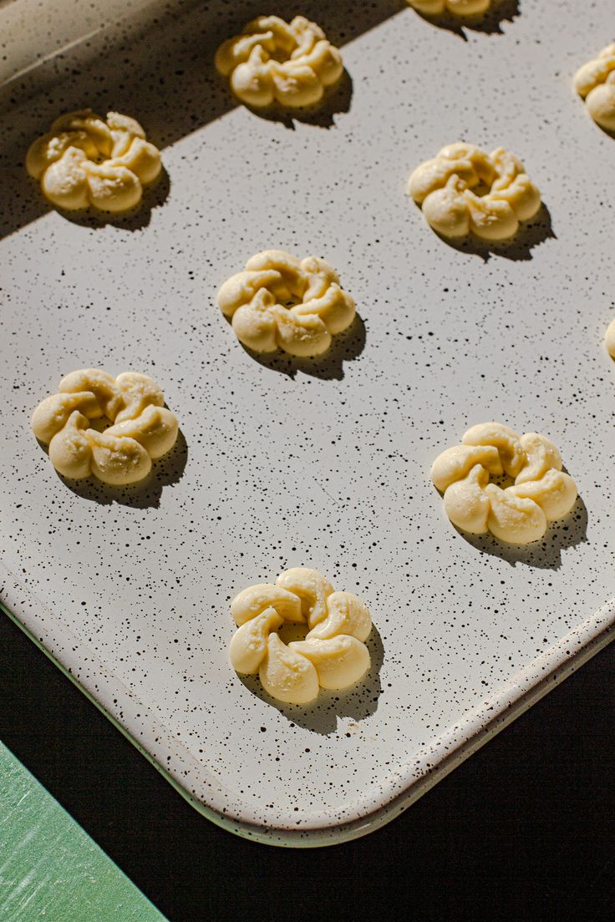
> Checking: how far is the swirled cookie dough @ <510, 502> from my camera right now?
Roughly 46.3 centimeters
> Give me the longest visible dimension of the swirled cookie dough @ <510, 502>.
Roughly 4.1 centimeters
